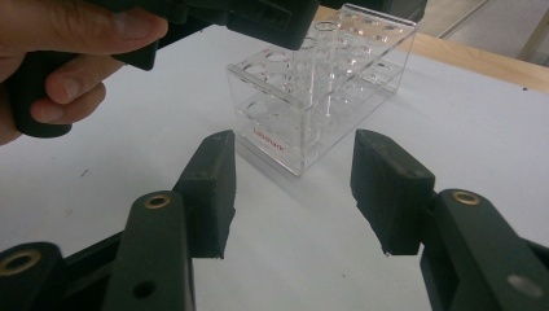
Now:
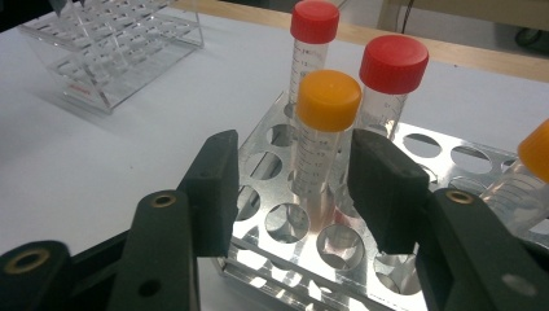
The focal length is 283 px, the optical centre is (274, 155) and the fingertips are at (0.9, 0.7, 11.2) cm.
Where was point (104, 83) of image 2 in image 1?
[308, 143]
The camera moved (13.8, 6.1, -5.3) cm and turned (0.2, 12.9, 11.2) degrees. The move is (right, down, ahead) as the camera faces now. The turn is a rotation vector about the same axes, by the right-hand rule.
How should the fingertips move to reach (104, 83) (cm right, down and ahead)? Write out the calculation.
Match in image 1: (308, 143)
Lens distortion: small
Corrected for the turn = (308, 143) rotated by (-0.2, -12.9, -11.2) degrees = (242, 144)
Parallax in x = 242 - 104 = 138 px
Pixels from centre = 242 - 274 = -32 px
Depth = (focal length * move right - pixels from centre * move ahead) / parallax = (283 * 13.8 - (-32) * (-5.3)) / 138 = (3905.4 - 169.6) / 138 = 3735.8 / 138 = 27.1 cm
Right of the camera ~ -16.5 cm
Down from the camera ~ -7.0 cm
From the fingertips = (right, down, depth) - fingertips = (-16.5, -7.0, 27.1) - (0.9, 0.7, 11.2) = (-17.4, -7.7, 15.9) cm
Between the fingers? no
